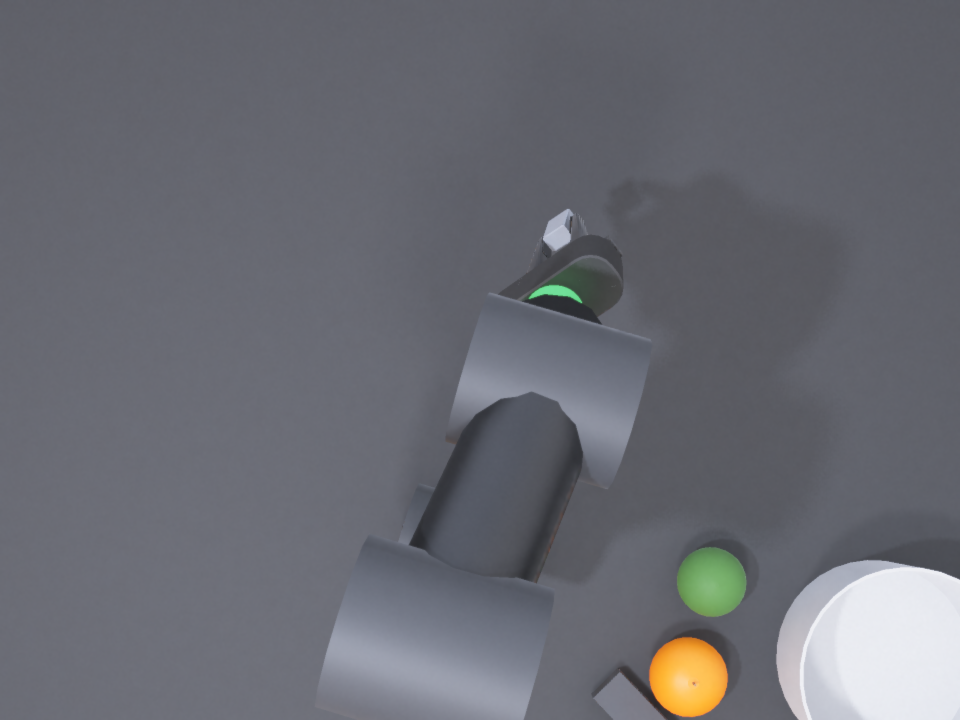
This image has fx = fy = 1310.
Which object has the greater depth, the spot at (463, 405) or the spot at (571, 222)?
the spot at (571, 222)
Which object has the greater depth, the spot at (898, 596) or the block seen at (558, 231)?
the spot at (898, 596)
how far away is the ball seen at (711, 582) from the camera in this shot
approximately 1.24 m
